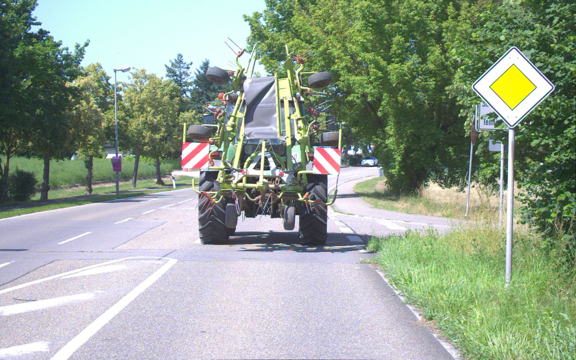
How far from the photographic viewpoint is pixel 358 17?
41.6 meters

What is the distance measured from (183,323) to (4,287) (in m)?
3.60

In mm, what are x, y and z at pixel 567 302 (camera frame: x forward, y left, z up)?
(9345, -2555, -1139)

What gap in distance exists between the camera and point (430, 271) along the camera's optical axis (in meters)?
12.1

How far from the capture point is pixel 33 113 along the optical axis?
44.3 meters

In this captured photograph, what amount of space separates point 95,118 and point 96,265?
139 ft

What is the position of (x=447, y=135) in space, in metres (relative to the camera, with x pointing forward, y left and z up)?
(42.22, -6.61, 1.67)

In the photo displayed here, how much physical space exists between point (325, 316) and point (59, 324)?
2.57 meters

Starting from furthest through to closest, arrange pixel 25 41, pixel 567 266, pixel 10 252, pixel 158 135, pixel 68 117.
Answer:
pixel 158 135 > pixel 68 117 > pixel 25 41 > pixel 10 252 > pixel 567 266

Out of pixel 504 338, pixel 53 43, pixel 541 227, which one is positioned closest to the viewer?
pixel 504 338

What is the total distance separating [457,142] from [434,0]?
675 centimetres

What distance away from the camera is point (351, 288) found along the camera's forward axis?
1229cm

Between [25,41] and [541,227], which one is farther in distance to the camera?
[25,41]

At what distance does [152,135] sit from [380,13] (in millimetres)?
37143

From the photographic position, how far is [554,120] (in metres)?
12.0

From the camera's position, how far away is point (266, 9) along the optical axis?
1909 inches

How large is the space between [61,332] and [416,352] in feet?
10.3

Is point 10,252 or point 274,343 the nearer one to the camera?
point 274,343

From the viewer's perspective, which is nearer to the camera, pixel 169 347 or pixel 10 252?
pixel 169 347

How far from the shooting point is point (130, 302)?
10850 millimetres

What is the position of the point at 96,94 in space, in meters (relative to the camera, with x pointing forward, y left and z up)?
(56.70, 10.47, 4.46)

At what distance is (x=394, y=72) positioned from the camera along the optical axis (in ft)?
133

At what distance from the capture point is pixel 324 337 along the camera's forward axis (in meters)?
8.89
